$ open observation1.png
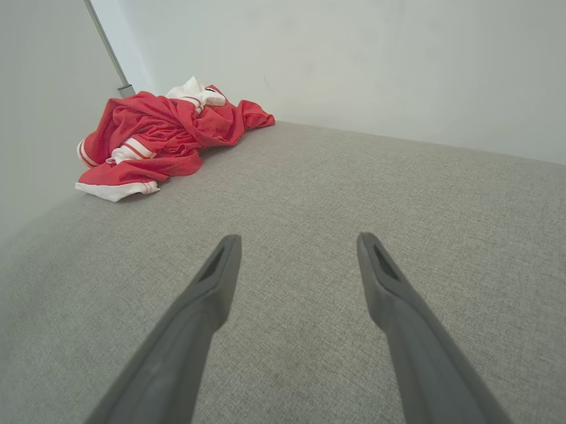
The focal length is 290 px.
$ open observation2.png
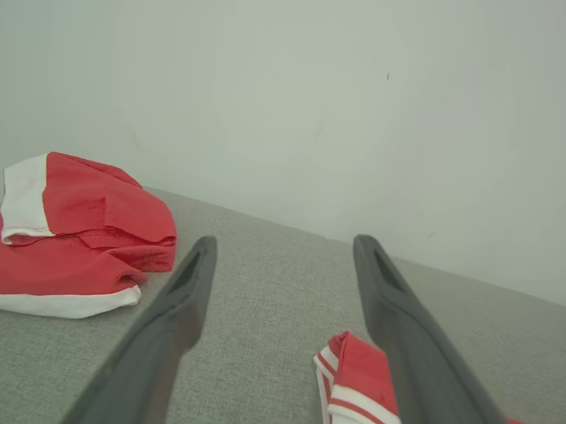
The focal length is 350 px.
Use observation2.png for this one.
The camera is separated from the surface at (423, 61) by 22.2 in.
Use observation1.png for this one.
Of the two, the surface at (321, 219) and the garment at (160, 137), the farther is the garment at (160, 137).
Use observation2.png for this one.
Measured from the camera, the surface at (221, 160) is 25.0 in away.
